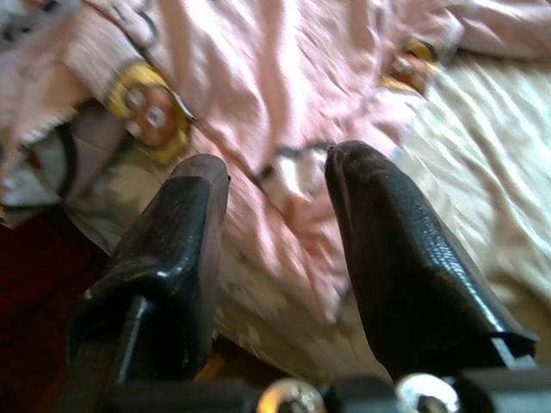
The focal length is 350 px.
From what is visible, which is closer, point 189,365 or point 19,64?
point 189,365

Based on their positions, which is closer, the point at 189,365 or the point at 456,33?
the point at 189,365

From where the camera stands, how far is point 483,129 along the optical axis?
303 mm

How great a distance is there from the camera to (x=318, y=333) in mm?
265

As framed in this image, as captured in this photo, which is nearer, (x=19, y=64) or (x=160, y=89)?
(x=160, y=89)

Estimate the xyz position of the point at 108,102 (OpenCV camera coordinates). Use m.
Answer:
(-0.124, -0.076, 0.261)

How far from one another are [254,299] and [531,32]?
37.4 cm

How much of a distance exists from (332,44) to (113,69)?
0.189m

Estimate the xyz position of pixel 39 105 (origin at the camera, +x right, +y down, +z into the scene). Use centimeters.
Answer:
(-17.8, -7.5, 26.5)

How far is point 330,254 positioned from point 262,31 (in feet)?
0.670

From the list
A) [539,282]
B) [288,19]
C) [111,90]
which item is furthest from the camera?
[288,19]

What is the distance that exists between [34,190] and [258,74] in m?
0.204

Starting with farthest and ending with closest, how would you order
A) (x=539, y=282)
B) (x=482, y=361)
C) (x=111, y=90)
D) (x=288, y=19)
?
(x=288, y=19) → (x=111, y=90) → (x=539, y=282) → (x=482, y=361)

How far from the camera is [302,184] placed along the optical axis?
0.255m

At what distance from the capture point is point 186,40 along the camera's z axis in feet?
0.896

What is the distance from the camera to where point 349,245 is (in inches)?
3.23

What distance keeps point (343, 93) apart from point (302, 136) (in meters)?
0.061

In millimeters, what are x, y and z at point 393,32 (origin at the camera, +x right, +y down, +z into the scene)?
(114, -161, 321)

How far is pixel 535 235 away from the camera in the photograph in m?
0.243

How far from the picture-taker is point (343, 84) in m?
0.301

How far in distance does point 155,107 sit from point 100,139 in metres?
0.059

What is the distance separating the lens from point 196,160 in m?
0.085

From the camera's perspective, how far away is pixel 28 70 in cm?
32.6
